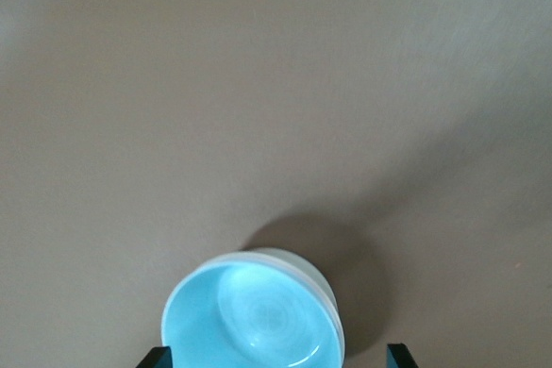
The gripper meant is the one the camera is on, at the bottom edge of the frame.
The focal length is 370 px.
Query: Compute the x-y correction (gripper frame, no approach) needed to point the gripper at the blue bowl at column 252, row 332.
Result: left: 26 mm; down: 36 mm
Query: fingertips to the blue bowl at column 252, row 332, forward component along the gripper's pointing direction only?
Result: 101 mm
